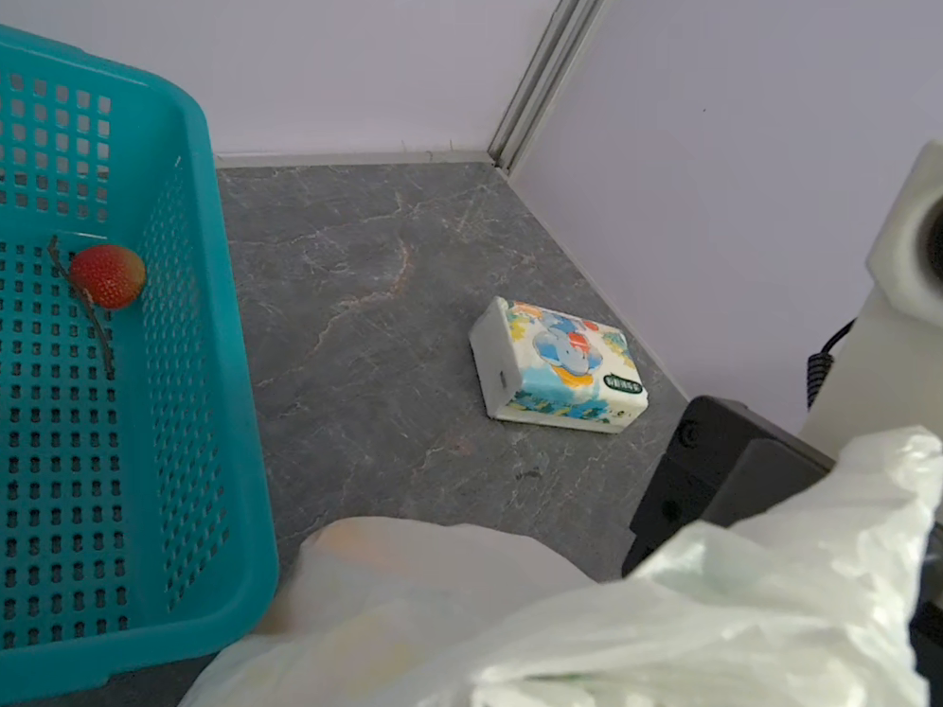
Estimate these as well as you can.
Rotate the picture so its left edge becomes the top. Is the red strawberry at (109, 268) now above or below the cartoon-printed packet at (557, 366)?
Above
Which of the cartoon-printed packet at (557, 366) or the red strawberry at (109, 268) would a right-to-left scan of the image pass over first?
The cartoon-printed packet
